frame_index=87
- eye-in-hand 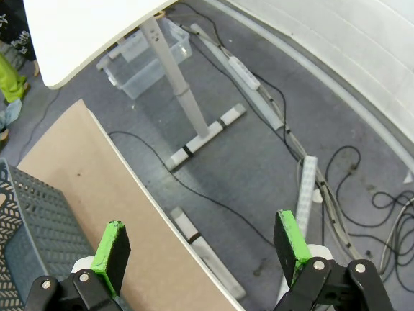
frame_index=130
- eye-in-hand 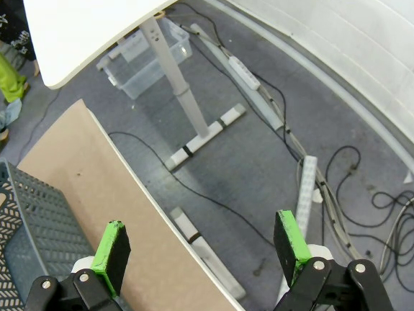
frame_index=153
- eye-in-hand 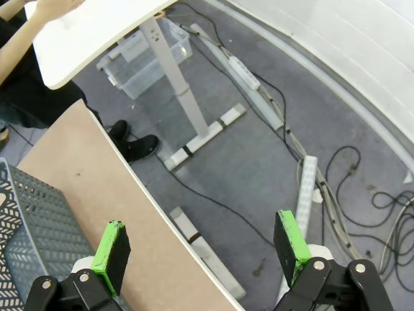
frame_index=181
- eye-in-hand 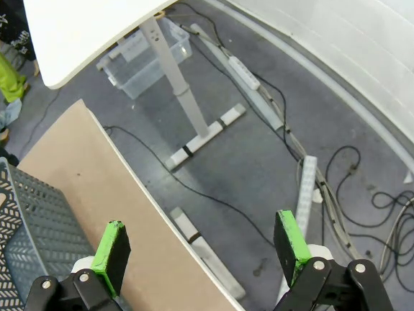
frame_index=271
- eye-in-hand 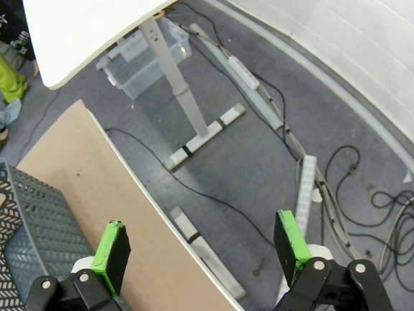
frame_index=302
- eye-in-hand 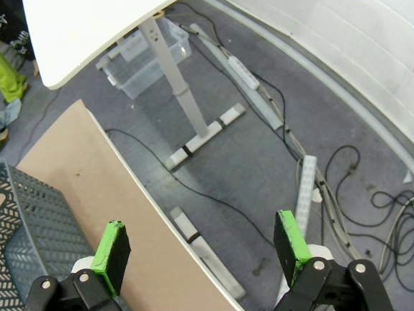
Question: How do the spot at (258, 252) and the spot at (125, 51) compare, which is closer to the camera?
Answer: spot at (258, 252)

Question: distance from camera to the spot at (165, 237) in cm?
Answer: 32.5

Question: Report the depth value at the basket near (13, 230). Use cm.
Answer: 37.1

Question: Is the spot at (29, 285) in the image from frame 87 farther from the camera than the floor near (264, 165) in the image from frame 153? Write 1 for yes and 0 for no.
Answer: 0

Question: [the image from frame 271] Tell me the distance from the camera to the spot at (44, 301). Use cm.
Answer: 7.2

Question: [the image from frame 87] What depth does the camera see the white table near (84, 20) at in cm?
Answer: 56.0

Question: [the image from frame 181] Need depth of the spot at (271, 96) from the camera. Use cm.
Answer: 137.5

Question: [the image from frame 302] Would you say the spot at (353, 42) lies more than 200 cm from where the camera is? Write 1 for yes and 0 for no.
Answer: 0

